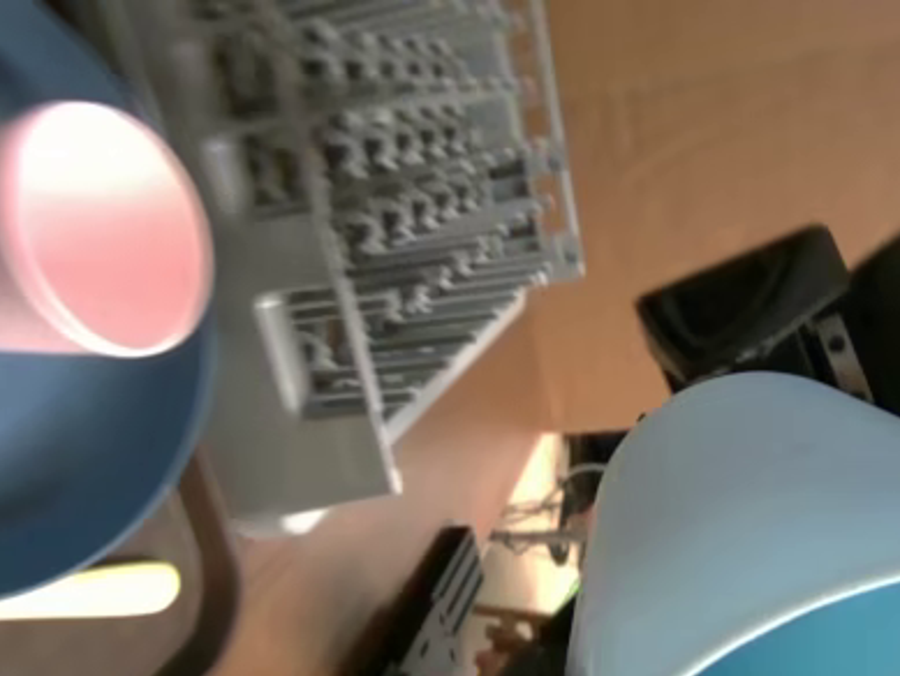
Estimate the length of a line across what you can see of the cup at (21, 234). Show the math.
Real size ≈ 6.9 cm
Opposite edges: (16, 350), (27, 114)
Size in the image = sqrt((27 - 16)^2 + (350 - 114)^2) = 236 px
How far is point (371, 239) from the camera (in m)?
0.52
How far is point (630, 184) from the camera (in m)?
0.85
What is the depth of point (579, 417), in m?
1.00
